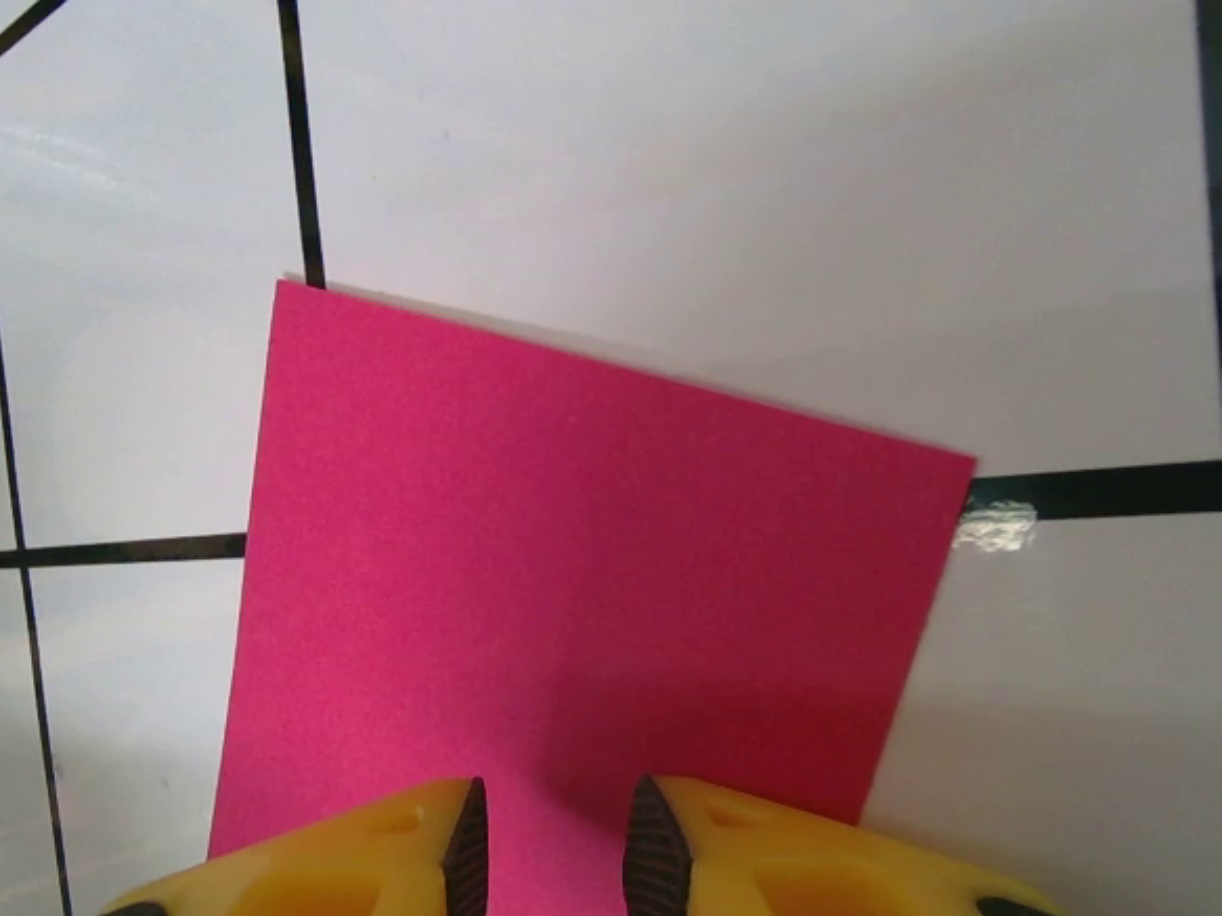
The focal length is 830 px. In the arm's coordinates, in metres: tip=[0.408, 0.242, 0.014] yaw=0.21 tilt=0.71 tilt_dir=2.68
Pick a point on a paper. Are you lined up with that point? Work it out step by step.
Paper: pixel (573, 566)
Spot straight below the gripper: (592, 802)
Offset right in the image ≈ -0.001 m
Offset up in the image ≈ 0.028 m
Image right, in the arm's axes = (cos(yaw), sin(yaw)) = (cos(0.21), sin(0.21)) = (0.978, 0.208)
Image up, in the arm's axes = (-sin(yaw), cos(yaw)) = (-0.208, 0.978)
Move = offset right · image right + offset up · image up = -0.001 · (0.978, 0.208) + 0.028 · (-0.208, 0.978) = (-0.007, 0.027) m
New position = tip + move = (0.408, 0.242) + (-0.007, 0.027) = (0.401, 0.269) m
Distance to move = √((-0.007)² + 0.027²) = 0.028 m
Lined up (within 0.02 m)? 0.028 ≥ 0.02, so no
